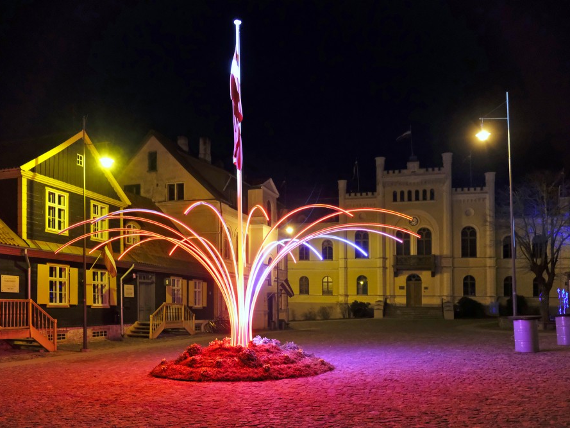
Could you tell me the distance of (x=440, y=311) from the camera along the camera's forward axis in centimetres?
5313

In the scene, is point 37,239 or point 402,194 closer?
point 37,239

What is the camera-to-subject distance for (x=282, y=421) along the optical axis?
28.7 ft

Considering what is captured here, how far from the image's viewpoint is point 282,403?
10.1 m

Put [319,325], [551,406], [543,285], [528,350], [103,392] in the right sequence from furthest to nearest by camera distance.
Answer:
[319,325], [543,285], [528,350], [103,392], [551,406]

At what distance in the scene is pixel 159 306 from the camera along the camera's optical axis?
1153 inches

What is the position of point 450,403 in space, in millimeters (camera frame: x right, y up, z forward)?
(2713, -3102, 9908)

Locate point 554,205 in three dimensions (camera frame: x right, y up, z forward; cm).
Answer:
(1547, 51, 3464)

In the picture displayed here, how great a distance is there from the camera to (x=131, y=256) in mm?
27266

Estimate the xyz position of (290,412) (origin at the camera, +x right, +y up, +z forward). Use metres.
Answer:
(0.09, -3.07, 9.35)

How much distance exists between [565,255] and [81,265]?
4366cm

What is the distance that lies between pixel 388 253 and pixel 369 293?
4205 mm

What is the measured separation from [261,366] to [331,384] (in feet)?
6.62

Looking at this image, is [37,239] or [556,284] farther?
[556,284]

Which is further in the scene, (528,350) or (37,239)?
(37,239)

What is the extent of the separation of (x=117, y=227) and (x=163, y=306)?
14.3 ft

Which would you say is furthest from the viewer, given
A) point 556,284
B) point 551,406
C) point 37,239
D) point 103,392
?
point 556,284

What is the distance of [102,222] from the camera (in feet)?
89.2

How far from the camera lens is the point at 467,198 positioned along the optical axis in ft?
184

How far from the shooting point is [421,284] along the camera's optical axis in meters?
55.8

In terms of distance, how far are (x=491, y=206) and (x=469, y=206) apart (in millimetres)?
2022

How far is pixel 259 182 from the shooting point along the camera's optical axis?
41.0 metres

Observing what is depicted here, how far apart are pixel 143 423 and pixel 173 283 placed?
2382cm
